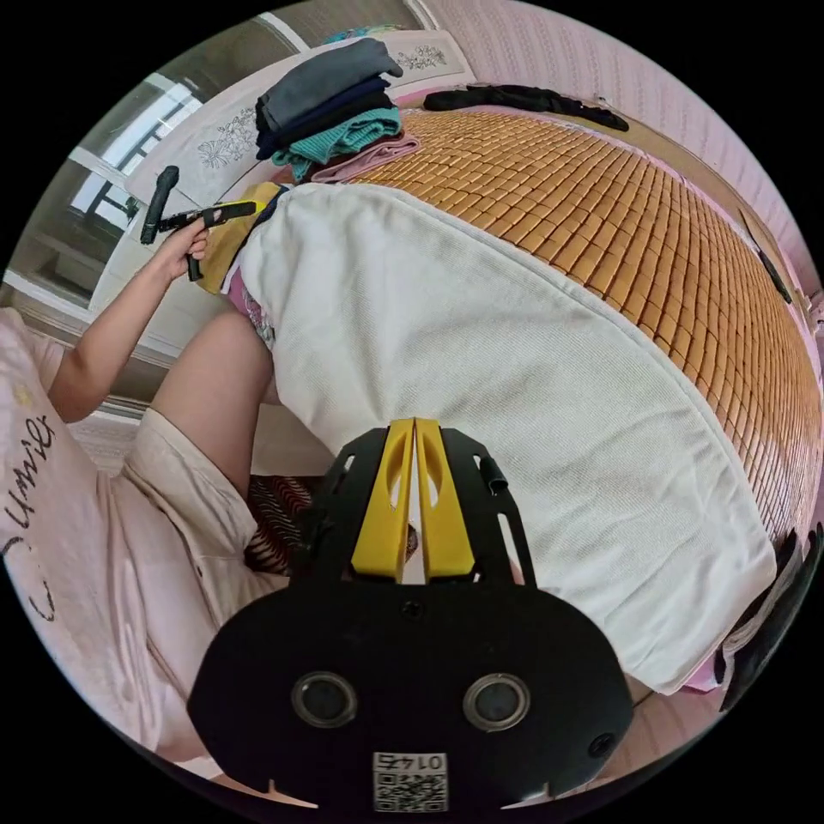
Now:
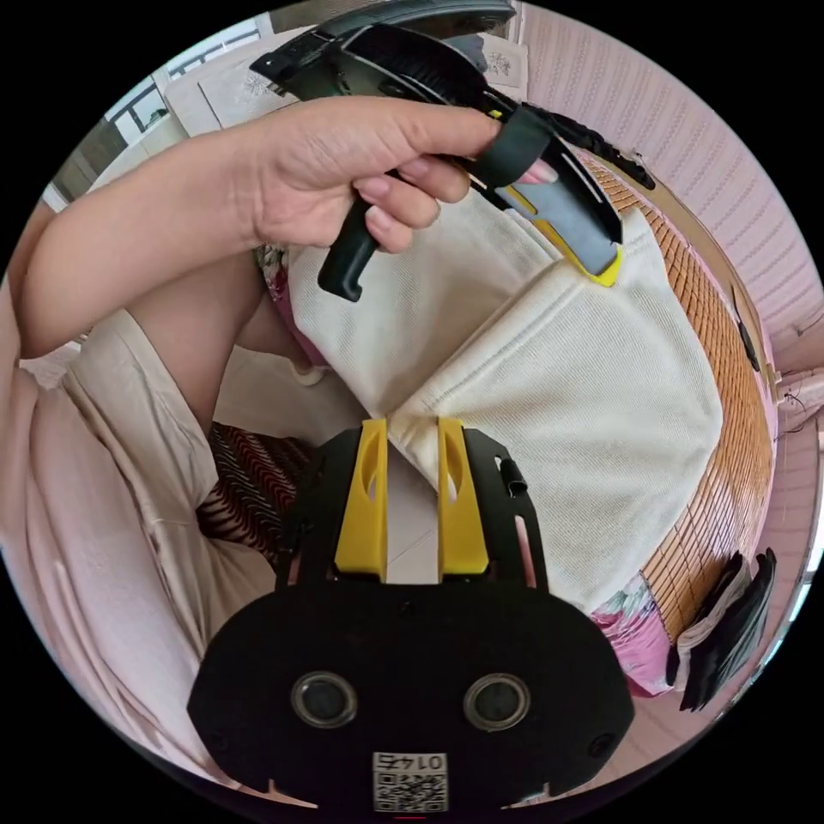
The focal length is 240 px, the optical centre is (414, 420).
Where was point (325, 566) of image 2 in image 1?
on the gripper
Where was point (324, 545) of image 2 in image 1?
on the gripper
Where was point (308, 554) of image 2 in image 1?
on the gripper
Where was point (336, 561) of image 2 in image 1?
on the gripper
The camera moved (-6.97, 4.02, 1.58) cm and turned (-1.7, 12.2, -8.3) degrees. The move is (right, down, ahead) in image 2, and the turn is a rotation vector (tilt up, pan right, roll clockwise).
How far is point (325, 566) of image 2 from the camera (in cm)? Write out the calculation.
In image 1: it moves with the camera, so can't triangulate
Depth ≈ 5.7 cm
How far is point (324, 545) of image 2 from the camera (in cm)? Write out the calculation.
In image 1: it moves with the camera, so can't triangulate
Depth ≈ 6.2 cm
